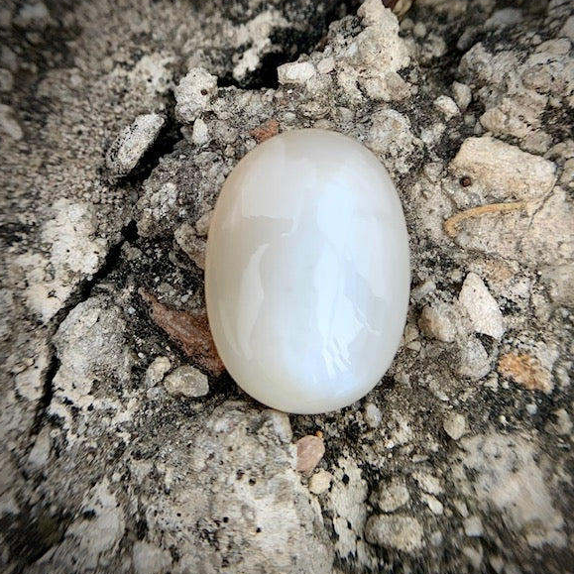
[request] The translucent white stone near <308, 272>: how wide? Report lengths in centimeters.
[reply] 1.2 cm.
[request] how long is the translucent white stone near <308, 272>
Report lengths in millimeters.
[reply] 17 mm.
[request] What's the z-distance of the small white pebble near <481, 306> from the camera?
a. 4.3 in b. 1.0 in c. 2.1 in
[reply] c. 2.1 in
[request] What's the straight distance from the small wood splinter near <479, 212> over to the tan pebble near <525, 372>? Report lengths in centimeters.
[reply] 1.1 cm.
